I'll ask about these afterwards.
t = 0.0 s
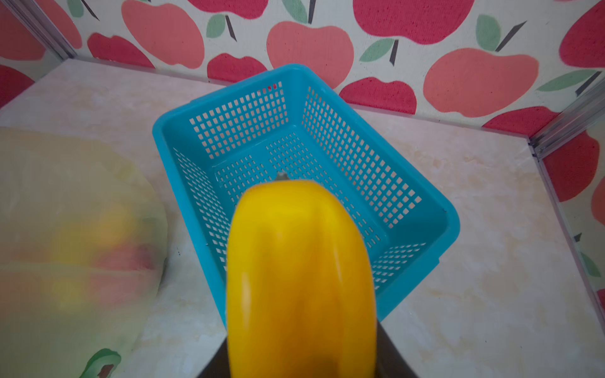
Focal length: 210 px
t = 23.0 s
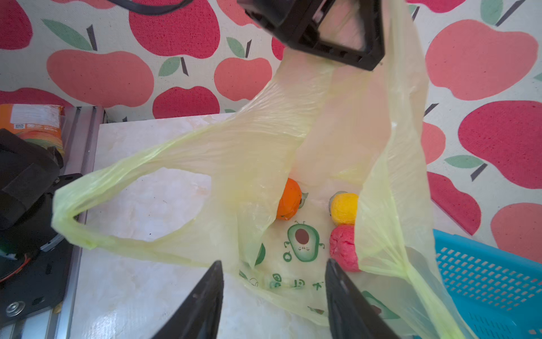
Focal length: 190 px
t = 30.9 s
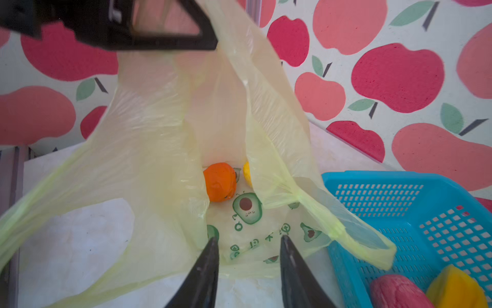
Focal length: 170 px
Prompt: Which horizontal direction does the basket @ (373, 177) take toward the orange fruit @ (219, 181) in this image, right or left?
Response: left

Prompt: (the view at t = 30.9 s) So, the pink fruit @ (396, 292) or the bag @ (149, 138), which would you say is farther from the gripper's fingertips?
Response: pink fruit

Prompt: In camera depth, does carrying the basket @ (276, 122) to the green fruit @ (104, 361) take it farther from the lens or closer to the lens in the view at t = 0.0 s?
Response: closer

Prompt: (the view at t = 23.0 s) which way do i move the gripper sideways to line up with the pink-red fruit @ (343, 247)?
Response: right

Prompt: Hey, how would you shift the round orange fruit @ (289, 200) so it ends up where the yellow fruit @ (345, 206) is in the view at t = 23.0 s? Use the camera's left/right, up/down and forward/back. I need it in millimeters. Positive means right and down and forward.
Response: +98, +12, +4

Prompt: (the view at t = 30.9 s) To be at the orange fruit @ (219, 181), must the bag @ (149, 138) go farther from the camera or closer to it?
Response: farther

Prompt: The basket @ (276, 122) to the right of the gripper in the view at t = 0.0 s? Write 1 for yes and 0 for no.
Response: 0

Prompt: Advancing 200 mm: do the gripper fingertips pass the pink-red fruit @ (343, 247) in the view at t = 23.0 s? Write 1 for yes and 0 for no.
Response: 1

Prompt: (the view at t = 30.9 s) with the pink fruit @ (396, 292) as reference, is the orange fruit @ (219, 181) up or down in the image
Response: up

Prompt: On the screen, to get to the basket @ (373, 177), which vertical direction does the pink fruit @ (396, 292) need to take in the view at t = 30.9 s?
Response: up

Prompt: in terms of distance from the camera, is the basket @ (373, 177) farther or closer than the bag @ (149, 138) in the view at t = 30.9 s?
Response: farther

